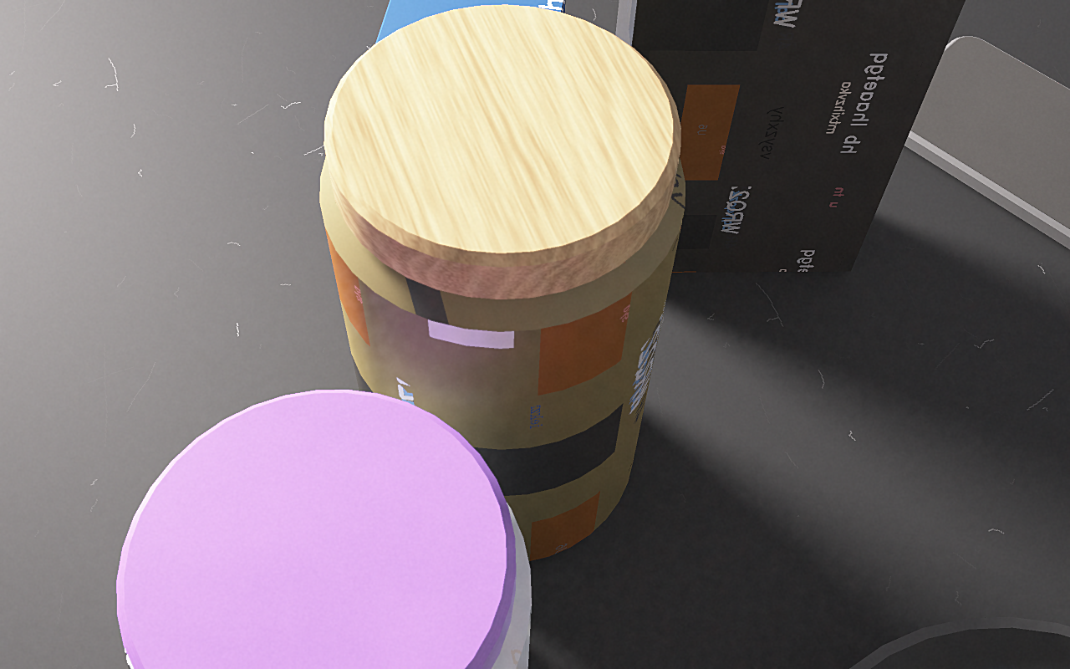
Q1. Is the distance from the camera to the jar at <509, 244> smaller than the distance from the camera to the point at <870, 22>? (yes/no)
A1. yes

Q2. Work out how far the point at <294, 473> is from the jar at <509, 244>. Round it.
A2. approx. 7 cm

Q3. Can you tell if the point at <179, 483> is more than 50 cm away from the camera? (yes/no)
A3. no

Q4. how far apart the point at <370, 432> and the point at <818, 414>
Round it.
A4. approx. 19 cm

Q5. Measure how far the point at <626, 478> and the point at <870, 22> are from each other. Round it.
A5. approx. 15 cm

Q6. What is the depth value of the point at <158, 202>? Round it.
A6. approx. 42 cm

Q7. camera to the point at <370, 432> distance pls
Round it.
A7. approx. 24 cm

